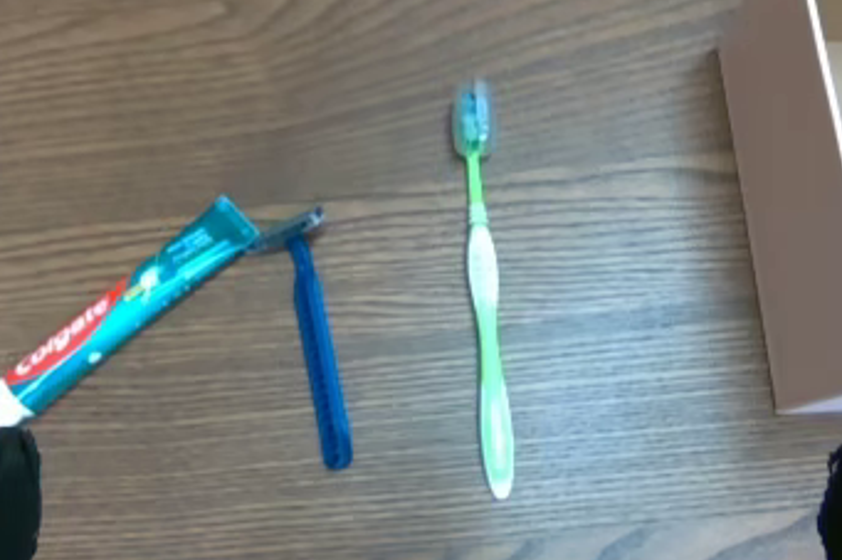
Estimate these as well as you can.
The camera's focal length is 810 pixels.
By how much, and which way, is the blue razor near [314, 354] off to the side of the gripper?
Answer:
left 5.3 centimetres
By how much, and which way, is the toothpaste tube near [112, 319] off to the side of the gripper?
Answer:
left 14.3 centimetres
Question for the scene: gripper goes 16 centimetres ahead in its facing direction — is the blue razor near [314, 354] still beyond it? True or false?
Answer:
true
how far till the fingertips are even with the toothpaste tube near [112, 319]
Answer:
22.2 centimetres
